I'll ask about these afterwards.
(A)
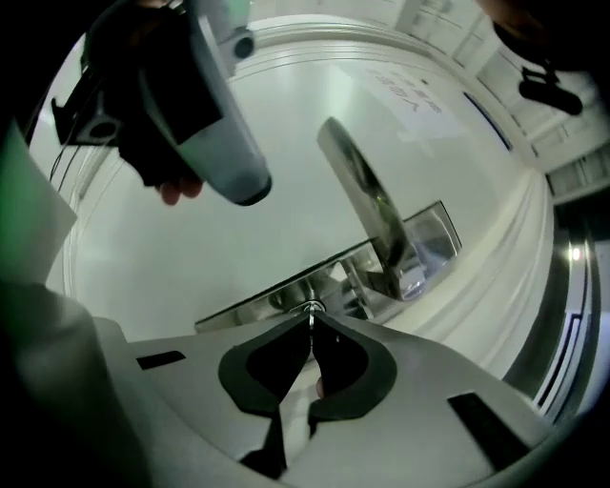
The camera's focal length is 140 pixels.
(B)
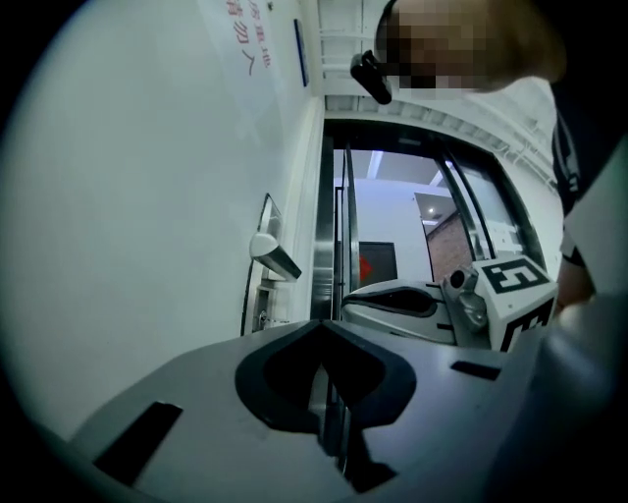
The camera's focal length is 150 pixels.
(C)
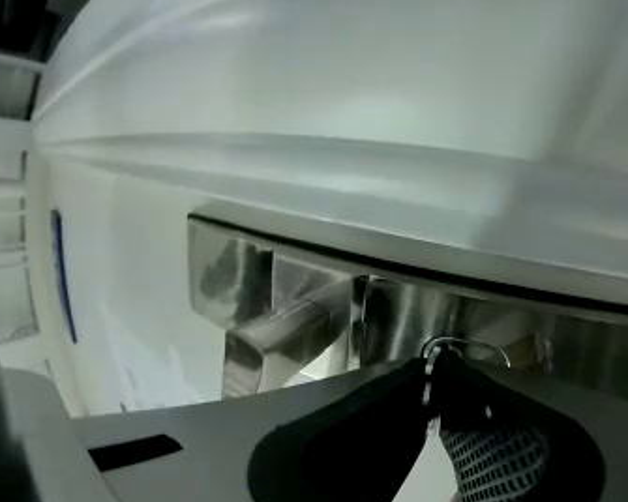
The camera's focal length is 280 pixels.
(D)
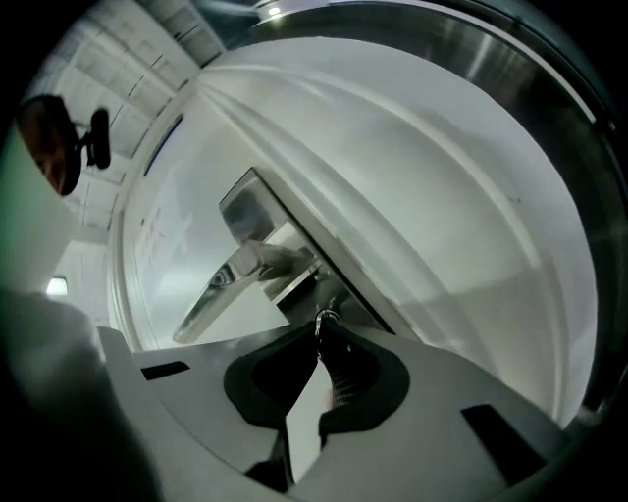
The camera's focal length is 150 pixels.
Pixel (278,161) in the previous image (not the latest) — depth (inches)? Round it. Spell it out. five inches
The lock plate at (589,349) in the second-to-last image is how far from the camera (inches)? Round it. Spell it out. three inches
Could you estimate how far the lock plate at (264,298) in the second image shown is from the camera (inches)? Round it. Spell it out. nine inches
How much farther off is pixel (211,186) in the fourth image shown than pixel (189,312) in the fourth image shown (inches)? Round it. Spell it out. four inches
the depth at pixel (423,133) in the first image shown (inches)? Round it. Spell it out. seven inches
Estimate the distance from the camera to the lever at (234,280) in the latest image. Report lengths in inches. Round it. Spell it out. three inches
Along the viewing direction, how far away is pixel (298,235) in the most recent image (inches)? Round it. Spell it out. five inches
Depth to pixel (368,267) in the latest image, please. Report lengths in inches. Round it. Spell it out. four inches
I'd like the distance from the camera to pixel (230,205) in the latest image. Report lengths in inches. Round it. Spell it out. seven inches
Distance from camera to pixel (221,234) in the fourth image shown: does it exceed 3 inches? yep
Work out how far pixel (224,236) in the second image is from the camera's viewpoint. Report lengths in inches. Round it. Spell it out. six inches
